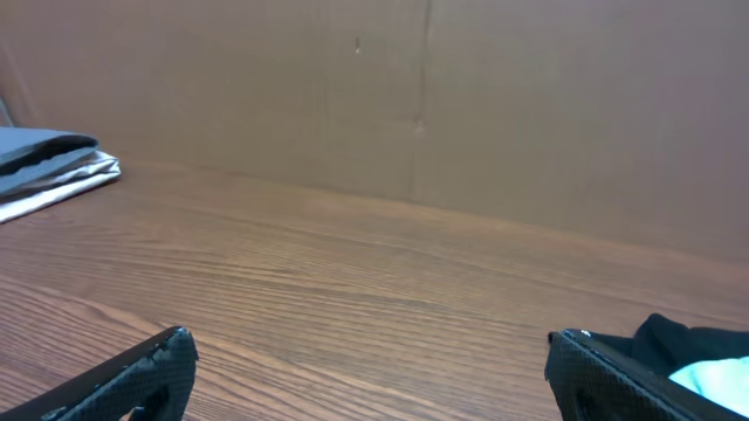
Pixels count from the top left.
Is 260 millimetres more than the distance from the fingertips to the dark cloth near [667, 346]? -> no
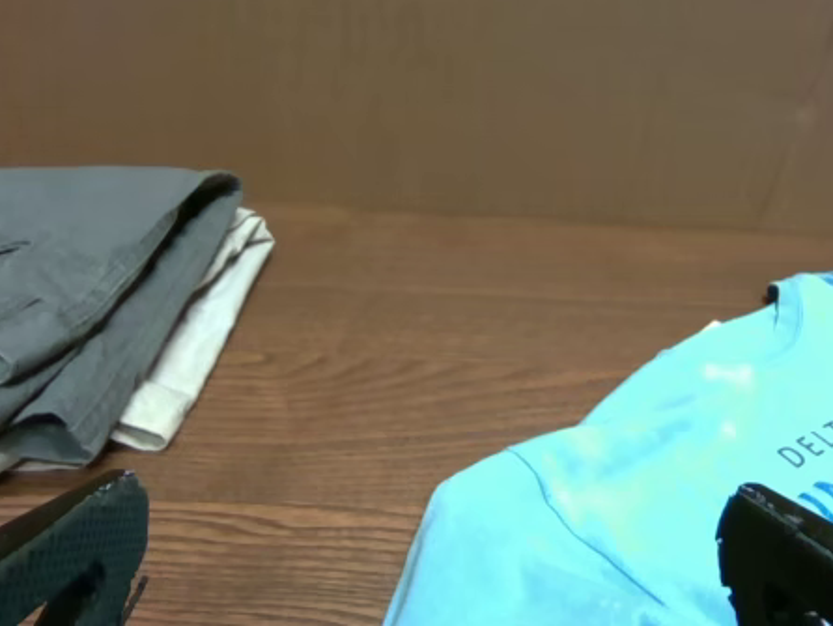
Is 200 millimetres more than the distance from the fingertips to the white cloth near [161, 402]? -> no
